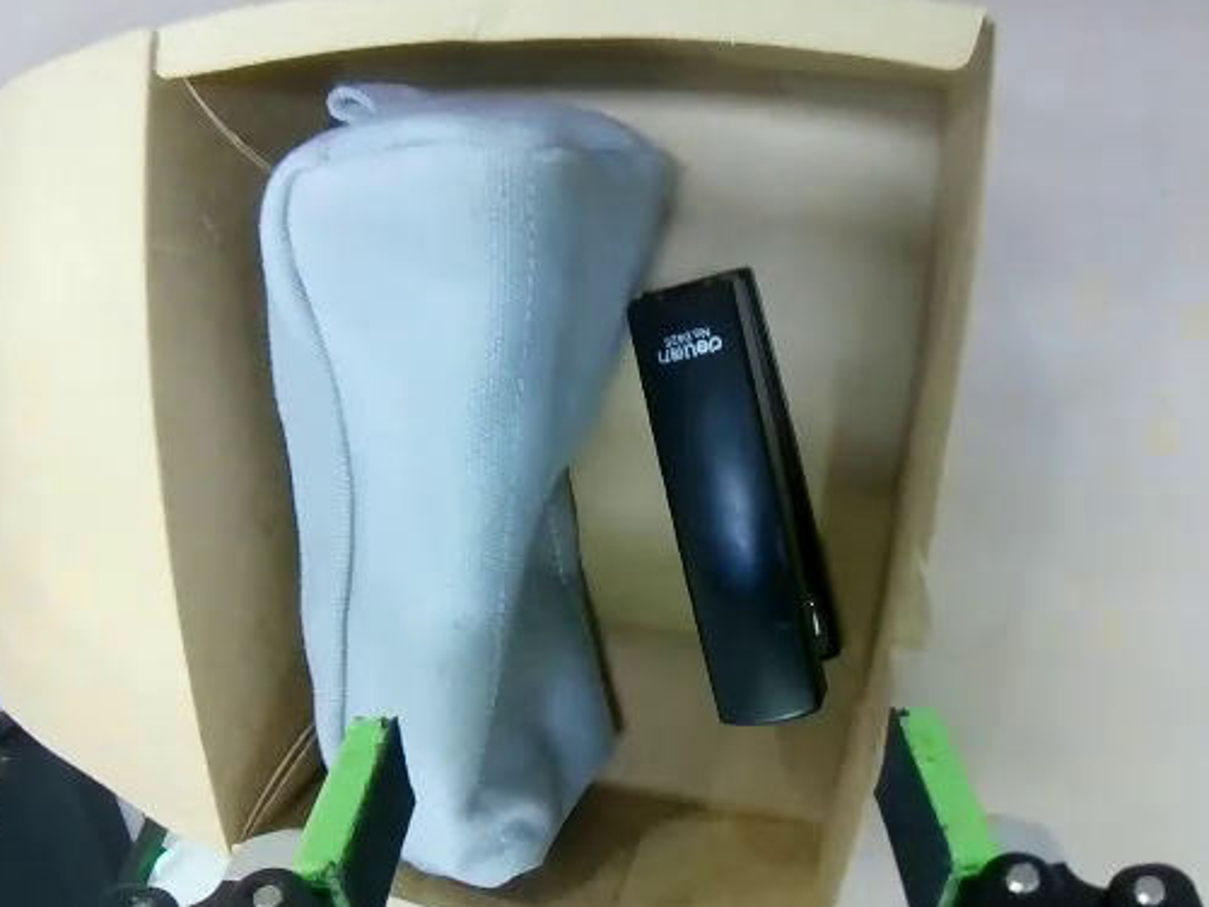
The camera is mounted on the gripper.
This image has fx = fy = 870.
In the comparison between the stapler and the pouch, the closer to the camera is the pouch.
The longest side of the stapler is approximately 122 mm.
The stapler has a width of 38 mm.
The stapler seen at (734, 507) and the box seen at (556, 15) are 130 mm apart.
